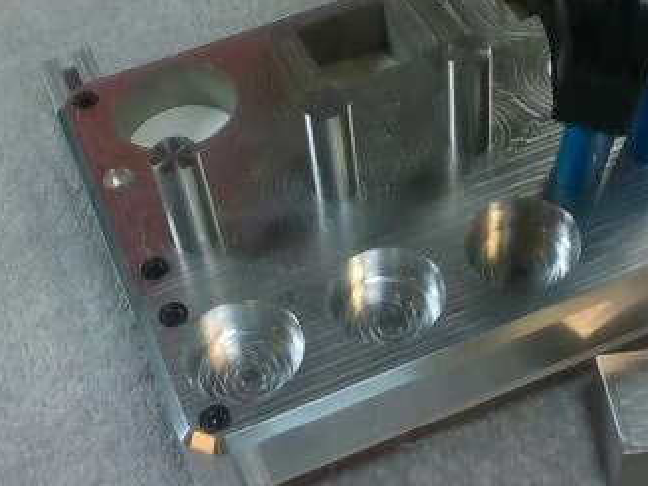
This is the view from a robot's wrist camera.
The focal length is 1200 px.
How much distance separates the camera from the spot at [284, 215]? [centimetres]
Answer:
43.8
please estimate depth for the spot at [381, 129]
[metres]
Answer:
0.461
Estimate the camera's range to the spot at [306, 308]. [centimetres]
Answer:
41.2
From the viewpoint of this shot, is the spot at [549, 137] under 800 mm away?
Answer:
Yes.
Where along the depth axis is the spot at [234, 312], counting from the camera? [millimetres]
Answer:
413
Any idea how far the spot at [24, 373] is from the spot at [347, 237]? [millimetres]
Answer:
144
